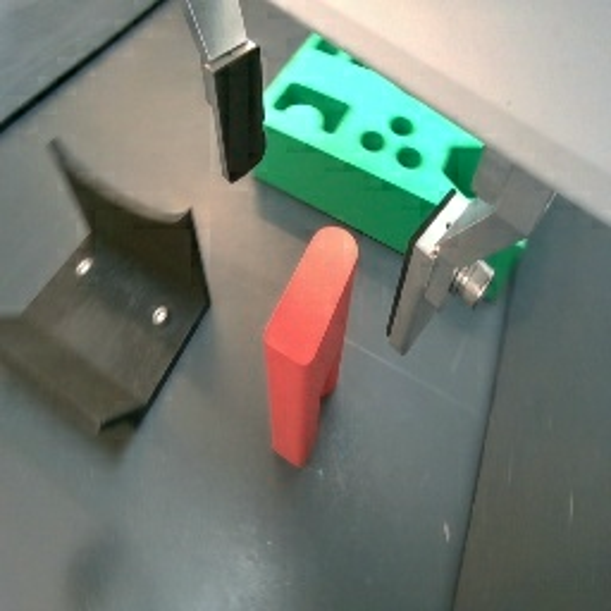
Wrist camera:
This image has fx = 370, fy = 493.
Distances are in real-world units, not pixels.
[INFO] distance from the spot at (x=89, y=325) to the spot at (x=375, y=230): 0.23 m
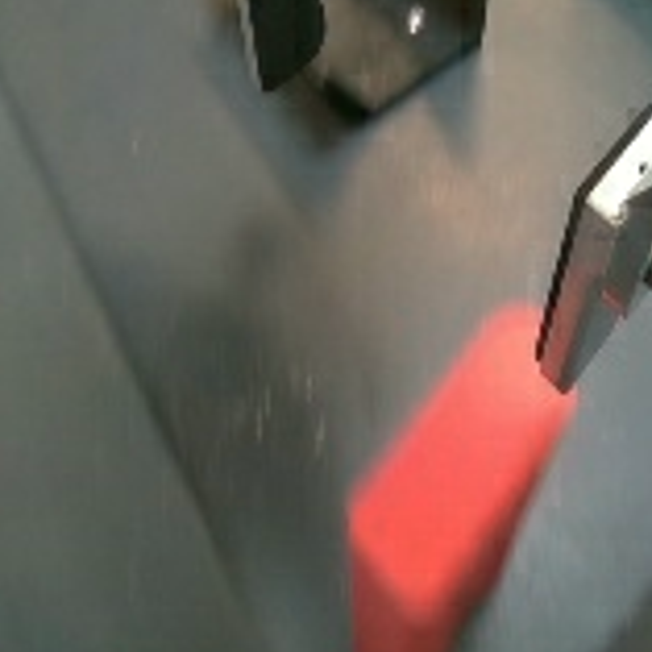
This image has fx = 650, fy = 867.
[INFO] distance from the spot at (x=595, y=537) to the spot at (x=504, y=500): 0.12 m
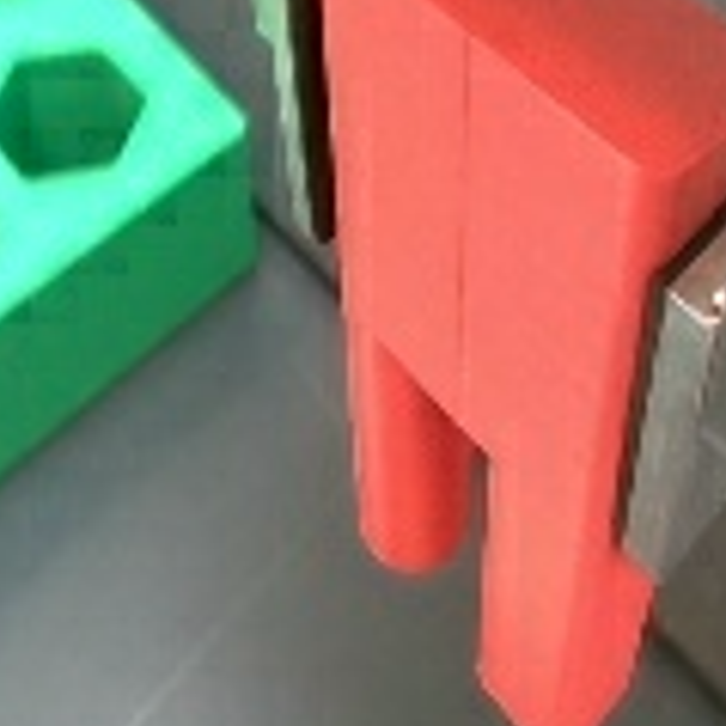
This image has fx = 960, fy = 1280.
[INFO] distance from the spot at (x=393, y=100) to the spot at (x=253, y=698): 0.19 m
